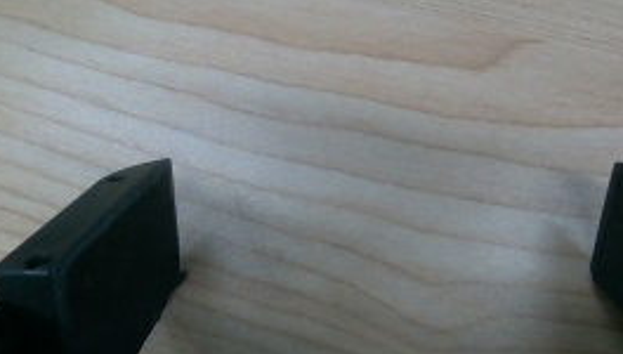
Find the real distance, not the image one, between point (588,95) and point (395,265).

6 centimeters.

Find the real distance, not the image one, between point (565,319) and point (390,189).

4 centimeters.

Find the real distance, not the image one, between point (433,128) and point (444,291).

4 centimeters.

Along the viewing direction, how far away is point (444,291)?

10 centimeters.

